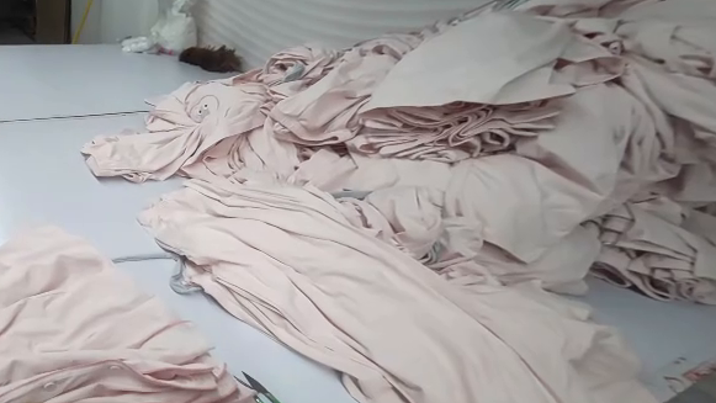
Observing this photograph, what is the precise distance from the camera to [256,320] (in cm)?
49.4

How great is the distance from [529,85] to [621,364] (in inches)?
18.94

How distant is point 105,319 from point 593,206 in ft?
2.274

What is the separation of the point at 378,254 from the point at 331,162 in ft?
1.157

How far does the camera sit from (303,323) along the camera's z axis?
0.505 meters

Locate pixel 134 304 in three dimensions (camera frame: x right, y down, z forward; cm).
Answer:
(-23.1, 15.9, 39.9)

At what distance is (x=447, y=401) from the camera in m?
0.472

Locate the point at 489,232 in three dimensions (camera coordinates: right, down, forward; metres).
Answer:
(0.162, 0.062, 0.720)

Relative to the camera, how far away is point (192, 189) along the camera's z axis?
2.169ft

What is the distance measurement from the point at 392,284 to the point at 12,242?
20.44 inches

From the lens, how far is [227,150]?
859mm

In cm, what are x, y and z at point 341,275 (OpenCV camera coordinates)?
(-1.3, 12.4, 55.7)

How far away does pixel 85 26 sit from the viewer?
2241 mm

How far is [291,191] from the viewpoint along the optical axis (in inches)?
25.12

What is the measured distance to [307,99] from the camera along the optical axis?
0.839 m

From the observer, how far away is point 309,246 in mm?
573
